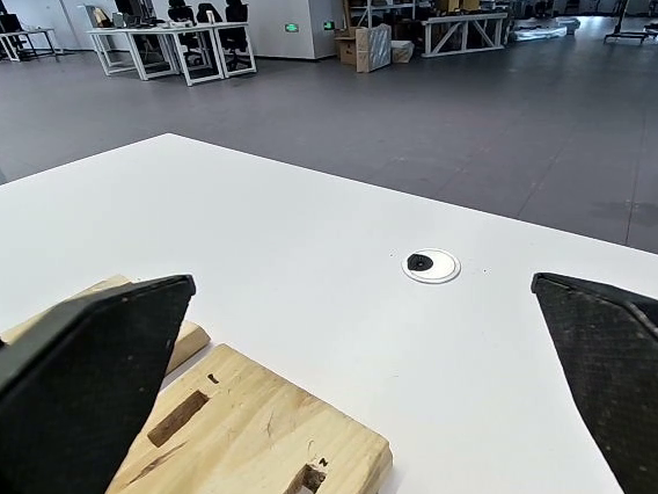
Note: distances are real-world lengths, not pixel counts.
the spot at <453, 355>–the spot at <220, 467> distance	17 centimetres
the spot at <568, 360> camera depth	8 centimetres
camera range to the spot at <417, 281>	33 centimetres
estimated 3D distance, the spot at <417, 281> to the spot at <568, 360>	25 centimetres
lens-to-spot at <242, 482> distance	17 centimetres
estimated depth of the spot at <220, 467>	18 centimetres
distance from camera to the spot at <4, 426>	5 centimetres
